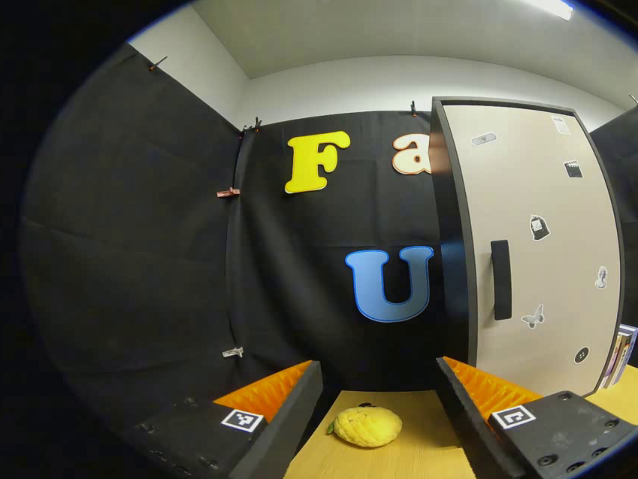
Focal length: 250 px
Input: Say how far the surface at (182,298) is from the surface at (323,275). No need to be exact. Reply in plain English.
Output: My estimate is 509 mm.
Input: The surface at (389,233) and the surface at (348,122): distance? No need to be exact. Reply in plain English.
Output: 598 mm or so.
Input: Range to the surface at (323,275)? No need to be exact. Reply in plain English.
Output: 875 mm, roughly.
